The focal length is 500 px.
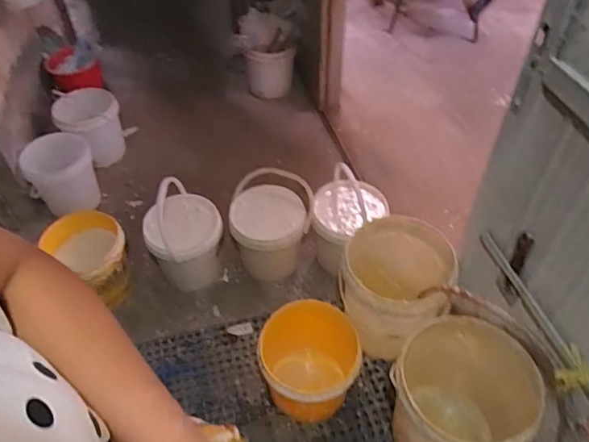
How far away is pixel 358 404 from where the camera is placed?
1515 millimetres

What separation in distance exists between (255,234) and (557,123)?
0.975 meters

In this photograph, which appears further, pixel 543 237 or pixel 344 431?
pixel 344 431

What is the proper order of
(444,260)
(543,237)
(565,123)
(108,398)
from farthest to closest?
(444,260) → (543,237) → (565,123) → (108,398)

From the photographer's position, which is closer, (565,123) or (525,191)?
(565,123)

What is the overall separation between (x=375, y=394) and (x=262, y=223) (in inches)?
25.86

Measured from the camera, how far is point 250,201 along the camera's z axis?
175.1 centimetres

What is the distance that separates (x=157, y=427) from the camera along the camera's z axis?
339 mm

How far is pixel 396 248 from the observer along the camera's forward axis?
1576mm

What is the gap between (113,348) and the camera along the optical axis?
1.191 feet

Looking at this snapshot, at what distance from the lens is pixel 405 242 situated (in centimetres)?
157.9

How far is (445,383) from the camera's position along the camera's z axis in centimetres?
148.2

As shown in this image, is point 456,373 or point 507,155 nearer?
point 507,155

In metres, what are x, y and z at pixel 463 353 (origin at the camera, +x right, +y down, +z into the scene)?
(0.471, 0.370, 1.407)

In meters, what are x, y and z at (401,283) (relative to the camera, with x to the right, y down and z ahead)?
(0.329, 0.193, 1.546)

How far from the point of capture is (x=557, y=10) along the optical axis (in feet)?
2.899

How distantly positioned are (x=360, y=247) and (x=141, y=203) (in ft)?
3.694

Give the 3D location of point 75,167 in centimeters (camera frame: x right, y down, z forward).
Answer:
(-93.6, -22.8, 207.0)

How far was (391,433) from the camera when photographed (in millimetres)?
1427

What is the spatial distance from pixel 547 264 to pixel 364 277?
52.5 cm

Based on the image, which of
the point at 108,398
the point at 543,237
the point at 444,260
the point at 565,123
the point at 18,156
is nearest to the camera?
the point at 108,398

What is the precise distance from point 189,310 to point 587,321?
125.1 cm

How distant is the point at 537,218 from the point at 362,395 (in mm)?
752
